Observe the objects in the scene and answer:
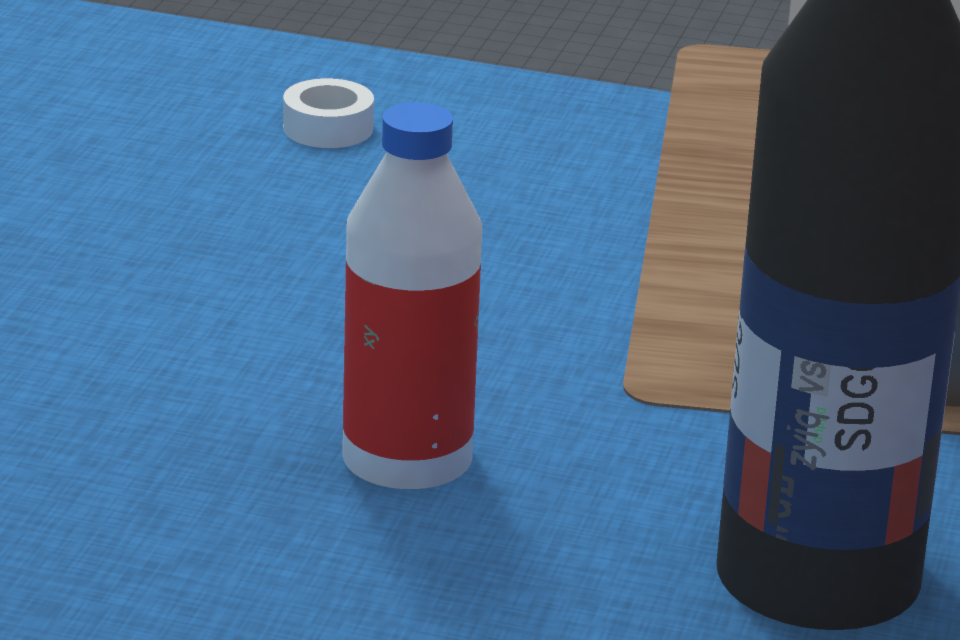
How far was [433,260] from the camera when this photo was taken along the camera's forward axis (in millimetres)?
1271

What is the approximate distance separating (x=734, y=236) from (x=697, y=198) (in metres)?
0.05

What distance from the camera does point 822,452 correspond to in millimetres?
1201

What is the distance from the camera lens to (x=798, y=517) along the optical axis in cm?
121.9

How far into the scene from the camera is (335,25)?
409.8 cm

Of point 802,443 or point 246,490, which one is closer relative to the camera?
point 802,443

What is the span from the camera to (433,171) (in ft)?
4.16

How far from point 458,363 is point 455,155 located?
338 mm

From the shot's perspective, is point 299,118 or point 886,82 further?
point 299,118

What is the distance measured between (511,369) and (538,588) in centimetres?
18.5

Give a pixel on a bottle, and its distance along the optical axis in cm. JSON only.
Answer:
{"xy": [411, 310], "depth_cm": 128.1}

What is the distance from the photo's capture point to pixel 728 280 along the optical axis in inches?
59.29

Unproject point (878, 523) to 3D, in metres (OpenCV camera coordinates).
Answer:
(0.163, 0.083, 1.220)

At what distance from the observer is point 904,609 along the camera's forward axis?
1256 millimetres

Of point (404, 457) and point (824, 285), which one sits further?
point (404, 457)

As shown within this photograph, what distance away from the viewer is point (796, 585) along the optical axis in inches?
48.61

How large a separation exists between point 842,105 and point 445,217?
0.21 m

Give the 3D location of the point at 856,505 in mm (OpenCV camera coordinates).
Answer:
(153, 75, 1213)
